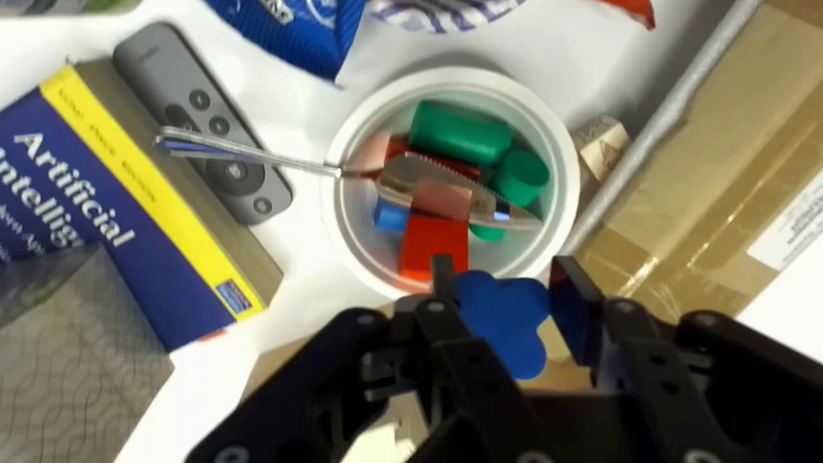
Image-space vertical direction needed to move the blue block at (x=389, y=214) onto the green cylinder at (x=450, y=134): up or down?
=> up
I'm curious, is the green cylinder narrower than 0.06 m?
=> yes
